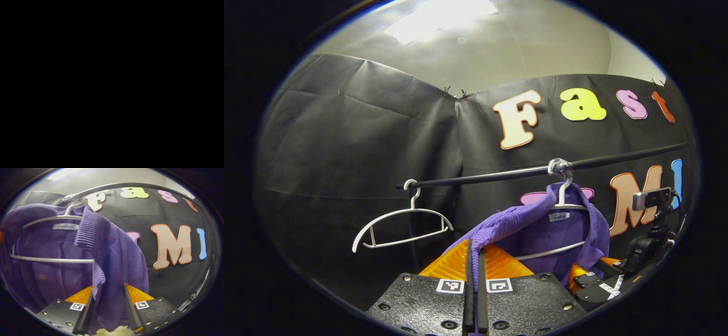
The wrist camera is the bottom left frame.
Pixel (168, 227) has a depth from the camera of 0.340m.
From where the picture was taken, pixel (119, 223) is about 0.471m away.
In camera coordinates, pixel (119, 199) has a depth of 0.476m.
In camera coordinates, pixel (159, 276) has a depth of 0.378m.
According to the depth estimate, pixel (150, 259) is 0.405m from the camera.
